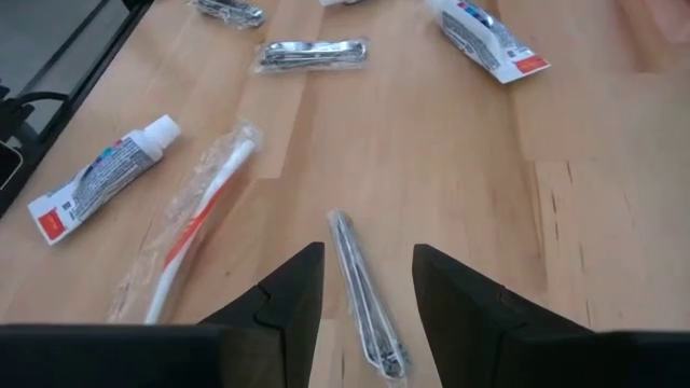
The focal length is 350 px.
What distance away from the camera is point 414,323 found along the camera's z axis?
156 mm

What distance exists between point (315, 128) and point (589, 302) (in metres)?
0.17

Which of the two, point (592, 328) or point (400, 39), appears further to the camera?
point (400, 39)

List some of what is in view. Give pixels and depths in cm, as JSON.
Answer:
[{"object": "wrapped toothbrush", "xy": [195, 231], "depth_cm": 19.2}]

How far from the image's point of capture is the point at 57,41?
6.322ft

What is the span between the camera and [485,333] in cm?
6.3

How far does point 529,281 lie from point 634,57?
6.54 inches

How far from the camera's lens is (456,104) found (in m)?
0.22

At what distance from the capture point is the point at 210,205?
20.0cm

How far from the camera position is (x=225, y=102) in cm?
25.7

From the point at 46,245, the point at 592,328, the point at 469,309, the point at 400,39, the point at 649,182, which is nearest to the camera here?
the point at 469,309

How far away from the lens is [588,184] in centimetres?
17.5

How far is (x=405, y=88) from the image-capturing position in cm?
23.2

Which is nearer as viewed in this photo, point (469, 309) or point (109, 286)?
point (469, 309)

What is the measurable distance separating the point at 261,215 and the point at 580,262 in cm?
16.1

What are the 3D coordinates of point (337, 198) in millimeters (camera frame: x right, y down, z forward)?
(-2, 1, 197)

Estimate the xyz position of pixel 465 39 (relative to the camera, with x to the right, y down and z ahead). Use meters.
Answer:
(0.082, -0.106, 0.233)

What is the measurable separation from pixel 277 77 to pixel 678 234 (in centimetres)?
25.0
